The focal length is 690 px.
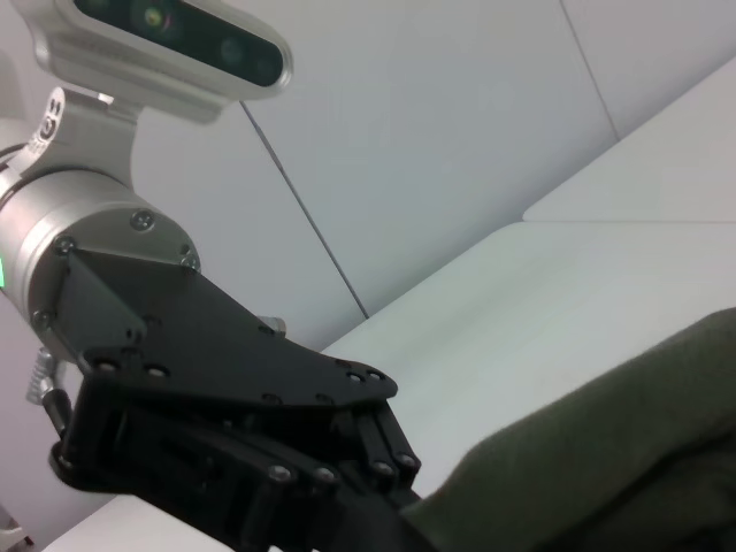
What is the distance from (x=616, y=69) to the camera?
0.849 metres

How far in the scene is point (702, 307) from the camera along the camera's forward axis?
1.448 ft

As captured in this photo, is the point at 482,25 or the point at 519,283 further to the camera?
the point at 482,25

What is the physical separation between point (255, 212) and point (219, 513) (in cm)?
59.4

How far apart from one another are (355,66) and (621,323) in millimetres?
415

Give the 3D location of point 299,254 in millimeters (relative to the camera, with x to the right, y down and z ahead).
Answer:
(-80, -27, 745)

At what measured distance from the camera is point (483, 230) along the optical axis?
2.669ft

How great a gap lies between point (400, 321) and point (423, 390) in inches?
6.63

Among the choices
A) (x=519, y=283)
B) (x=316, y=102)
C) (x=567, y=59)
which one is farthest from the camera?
(x=567, y=59)

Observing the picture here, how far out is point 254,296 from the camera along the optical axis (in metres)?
0.734

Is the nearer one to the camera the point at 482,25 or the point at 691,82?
the point at 482,25

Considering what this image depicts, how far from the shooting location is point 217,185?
27.87 inches

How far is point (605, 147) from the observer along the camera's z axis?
0.862 m

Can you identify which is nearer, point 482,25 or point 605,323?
point 605,323

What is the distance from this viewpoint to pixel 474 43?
0.782 metres

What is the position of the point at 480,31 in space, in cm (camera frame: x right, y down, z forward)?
(11.8, -27.7, 78.3)

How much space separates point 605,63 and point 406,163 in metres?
0.283

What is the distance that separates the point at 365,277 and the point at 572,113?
12.65 inches

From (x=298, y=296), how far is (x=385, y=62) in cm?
26.8

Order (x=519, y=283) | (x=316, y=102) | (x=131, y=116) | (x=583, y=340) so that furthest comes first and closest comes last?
(x=316, y=102) > (x=519, y=283) > (x=583, y=340) > (x=131, y=116)

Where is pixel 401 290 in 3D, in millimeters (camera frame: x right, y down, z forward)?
(31, 12, 788)

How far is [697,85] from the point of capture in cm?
87.3

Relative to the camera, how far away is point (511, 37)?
79.7 centimetres
